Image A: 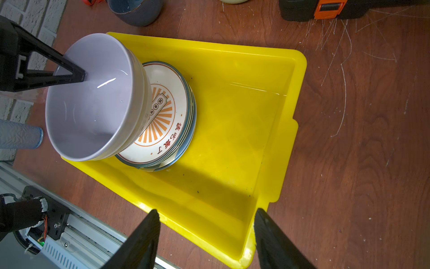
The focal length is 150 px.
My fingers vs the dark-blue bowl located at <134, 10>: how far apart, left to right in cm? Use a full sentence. For the fingers to line up with the dark-blue bowl located at <134, 10>, the hand should shift 15.4 cm left.
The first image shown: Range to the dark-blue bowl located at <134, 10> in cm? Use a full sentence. The dark-blue bowl located at <134, 10> sits 33.8 cm from the camera.
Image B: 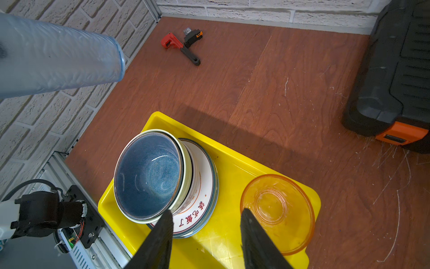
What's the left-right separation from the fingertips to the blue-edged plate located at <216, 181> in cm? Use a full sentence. The arm's lateral step to align the jaws with the blue-edged plate located at <216, 181> is 2.5 cm right.
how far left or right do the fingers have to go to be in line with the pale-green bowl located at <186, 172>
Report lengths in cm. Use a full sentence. Seen from the wrist camera, the pale-green bowl located at <186, 172> is offset from the fingertips by 3.0 cm left.
